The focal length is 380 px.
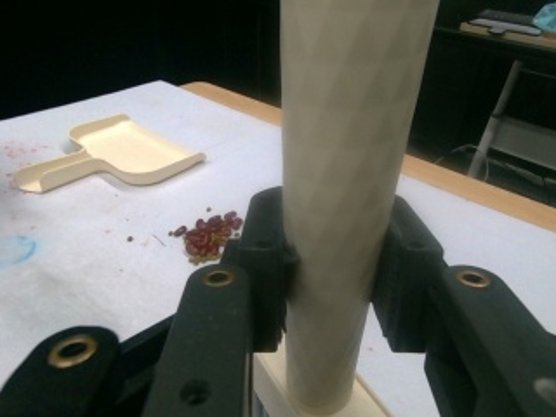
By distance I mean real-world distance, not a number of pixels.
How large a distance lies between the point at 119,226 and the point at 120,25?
45.74 inches

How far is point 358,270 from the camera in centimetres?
8.3

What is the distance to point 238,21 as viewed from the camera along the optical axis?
1.53 meters

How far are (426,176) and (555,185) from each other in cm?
166.3

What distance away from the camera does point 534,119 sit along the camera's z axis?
1454 mm

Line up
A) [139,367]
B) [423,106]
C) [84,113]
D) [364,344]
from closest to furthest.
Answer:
[139,367]
[364,344]
[84,113]
[423,106]

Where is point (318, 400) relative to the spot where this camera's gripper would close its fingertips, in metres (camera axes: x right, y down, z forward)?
(-0.001, 0.055, 0.008)

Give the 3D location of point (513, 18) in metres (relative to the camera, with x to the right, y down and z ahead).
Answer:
(0.765, -0.618, 1.182)

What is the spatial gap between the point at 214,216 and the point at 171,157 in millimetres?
147

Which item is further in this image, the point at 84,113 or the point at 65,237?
the point at 84,113

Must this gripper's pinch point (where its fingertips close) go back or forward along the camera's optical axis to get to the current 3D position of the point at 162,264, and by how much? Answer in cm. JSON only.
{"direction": "forward", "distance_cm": 22.9}

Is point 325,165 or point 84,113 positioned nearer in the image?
point 325,165

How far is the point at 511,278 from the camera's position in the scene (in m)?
0.34

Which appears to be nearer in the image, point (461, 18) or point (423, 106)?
point (461, 18)

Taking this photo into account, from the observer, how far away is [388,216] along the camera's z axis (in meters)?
0.08

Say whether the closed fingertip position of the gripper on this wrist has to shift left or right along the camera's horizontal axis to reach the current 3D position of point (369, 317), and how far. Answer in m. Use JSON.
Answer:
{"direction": "right", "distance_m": 0.062}

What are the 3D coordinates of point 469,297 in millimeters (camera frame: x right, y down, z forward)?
(33, 15, 63)

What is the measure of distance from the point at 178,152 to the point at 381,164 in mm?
474

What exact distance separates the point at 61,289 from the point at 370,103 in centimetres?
32.8

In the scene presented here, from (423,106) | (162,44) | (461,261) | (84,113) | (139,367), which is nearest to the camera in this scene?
(139,367)

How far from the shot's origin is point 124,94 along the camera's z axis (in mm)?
672

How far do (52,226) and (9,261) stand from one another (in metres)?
0.05

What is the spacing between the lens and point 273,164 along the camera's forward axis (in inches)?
19.70

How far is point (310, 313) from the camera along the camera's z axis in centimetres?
9.1

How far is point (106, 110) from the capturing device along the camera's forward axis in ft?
2.02

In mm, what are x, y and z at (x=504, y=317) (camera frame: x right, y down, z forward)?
(36, 17, 59)

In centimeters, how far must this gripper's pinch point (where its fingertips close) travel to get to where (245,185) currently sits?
34.9
